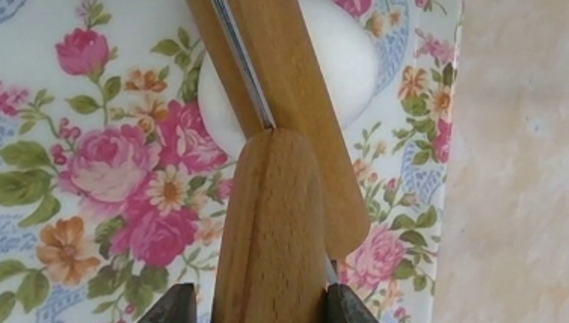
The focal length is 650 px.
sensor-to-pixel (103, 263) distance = 0.22 metres.
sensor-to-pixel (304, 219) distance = 0.15 metres.
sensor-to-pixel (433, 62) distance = 0.27 metres.
